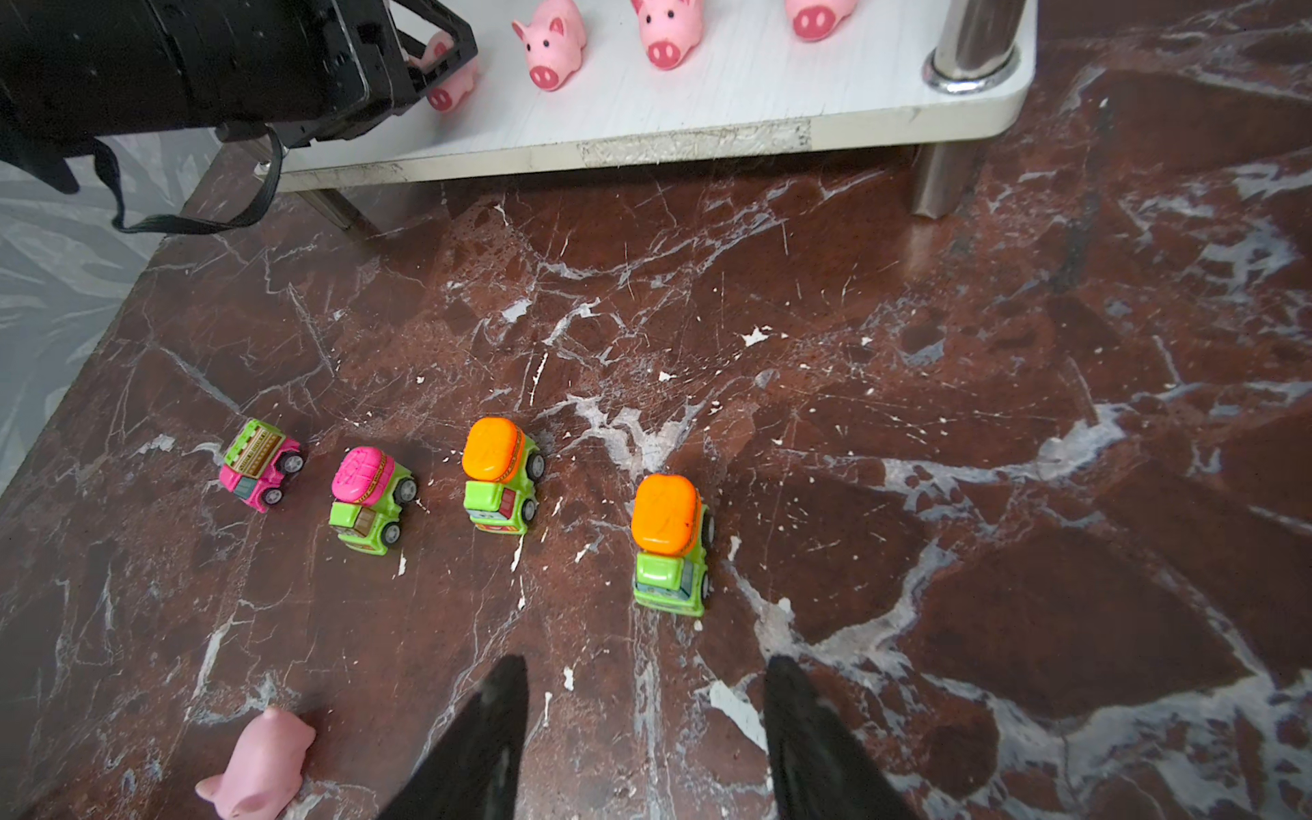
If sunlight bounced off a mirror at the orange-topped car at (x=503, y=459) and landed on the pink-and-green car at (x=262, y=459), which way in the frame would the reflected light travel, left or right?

left

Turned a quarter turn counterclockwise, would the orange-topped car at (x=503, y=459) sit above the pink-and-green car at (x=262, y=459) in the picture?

yes

